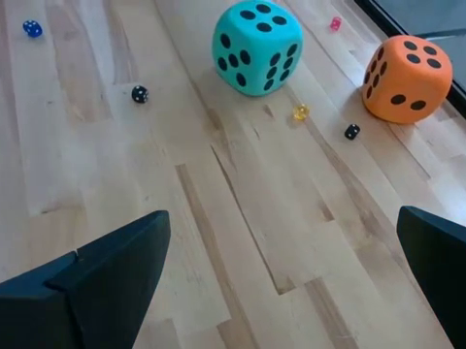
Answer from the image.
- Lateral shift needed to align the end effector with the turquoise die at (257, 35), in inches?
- 0.6 inches to the left
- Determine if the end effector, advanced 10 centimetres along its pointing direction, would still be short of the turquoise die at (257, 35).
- Yes
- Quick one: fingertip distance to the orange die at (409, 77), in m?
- 0.318 metres
